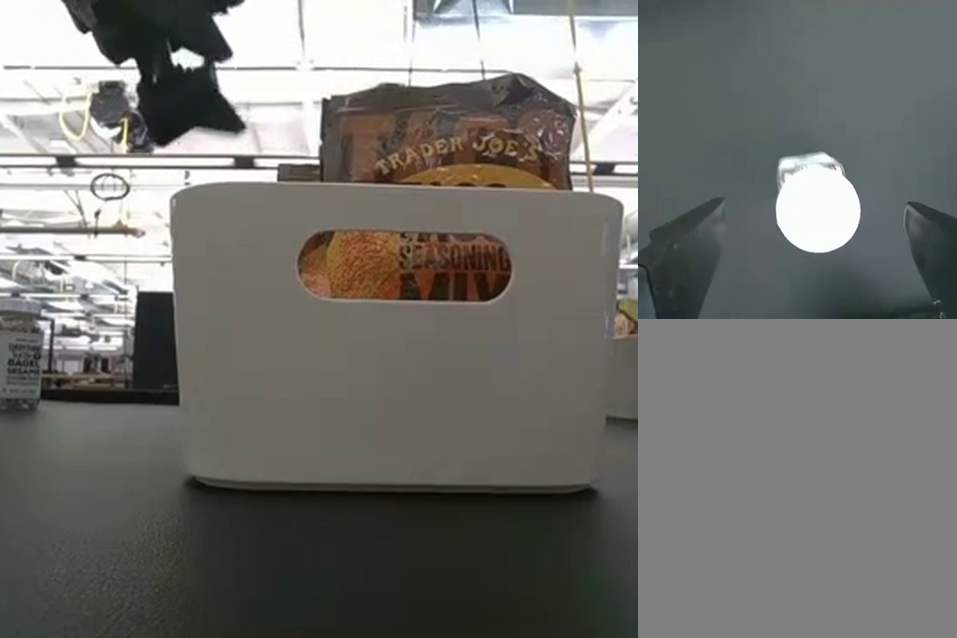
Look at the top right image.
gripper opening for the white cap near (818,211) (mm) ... 44
